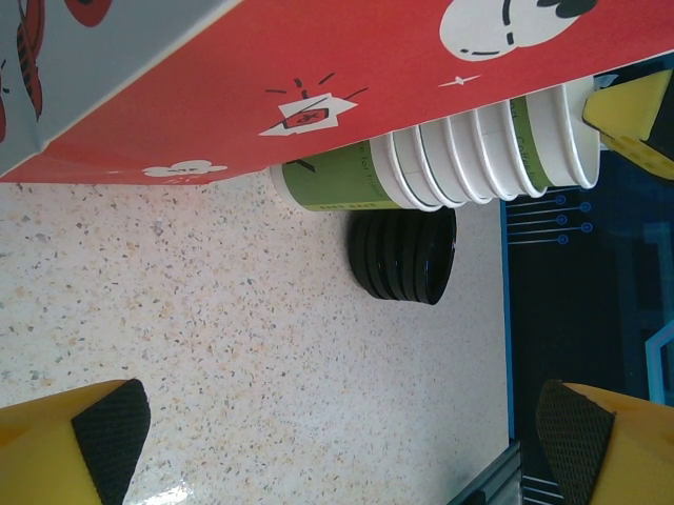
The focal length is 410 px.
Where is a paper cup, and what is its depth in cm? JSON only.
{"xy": [461, 142], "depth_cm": 20.7}
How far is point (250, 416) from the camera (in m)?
0.272
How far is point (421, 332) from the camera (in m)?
0.472
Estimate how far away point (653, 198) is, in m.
0.667
